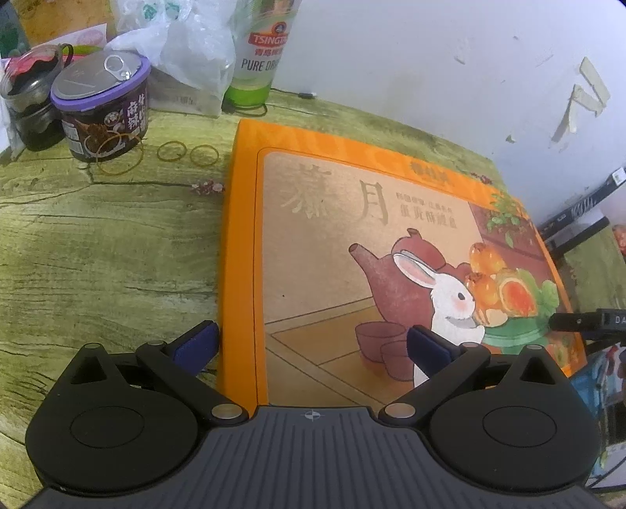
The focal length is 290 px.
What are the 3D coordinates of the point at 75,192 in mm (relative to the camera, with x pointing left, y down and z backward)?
(217, -59, -197)

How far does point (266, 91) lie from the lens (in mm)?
301

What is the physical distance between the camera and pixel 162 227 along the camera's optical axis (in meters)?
0.215

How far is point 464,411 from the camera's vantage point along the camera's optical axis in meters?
0.055

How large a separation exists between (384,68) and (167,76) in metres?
0.271

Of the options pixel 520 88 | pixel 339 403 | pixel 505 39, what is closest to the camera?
pixel 339 403

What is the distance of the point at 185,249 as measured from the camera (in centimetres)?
21.5

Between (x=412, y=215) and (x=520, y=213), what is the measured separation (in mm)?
216

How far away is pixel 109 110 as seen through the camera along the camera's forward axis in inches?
7.00

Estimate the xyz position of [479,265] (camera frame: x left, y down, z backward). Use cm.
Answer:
(-14.8, 0.7, -23.3)

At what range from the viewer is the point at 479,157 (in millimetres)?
475

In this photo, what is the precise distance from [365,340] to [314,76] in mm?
336

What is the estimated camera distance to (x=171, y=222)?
220 millimetres

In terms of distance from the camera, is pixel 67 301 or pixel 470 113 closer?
pixel 67 301

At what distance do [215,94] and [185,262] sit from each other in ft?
0.567

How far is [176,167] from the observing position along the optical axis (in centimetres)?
24.5

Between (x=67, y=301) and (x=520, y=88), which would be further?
(x=520, y=88)

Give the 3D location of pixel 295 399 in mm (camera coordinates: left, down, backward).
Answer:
(9, 71, -133)

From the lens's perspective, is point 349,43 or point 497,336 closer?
point 497,336

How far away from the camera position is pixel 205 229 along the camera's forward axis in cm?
22.8

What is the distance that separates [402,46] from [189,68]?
0.860ft

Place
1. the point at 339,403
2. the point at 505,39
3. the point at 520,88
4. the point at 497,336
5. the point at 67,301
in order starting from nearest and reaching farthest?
the point at 339,403 → the point at 67,301 → the point at 497,336 → the point at 505,39 → the point at 520,88

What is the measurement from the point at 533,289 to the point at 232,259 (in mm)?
292
